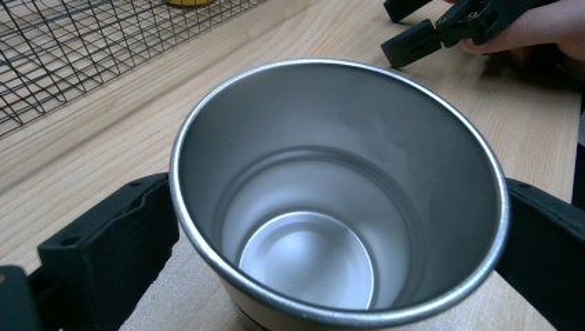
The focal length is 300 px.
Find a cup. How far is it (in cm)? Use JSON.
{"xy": [338, 192], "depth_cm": 11.5}
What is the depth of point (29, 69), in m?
0.215
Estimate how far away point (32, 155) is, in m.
0.167
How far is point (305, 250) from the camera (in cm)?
13.1
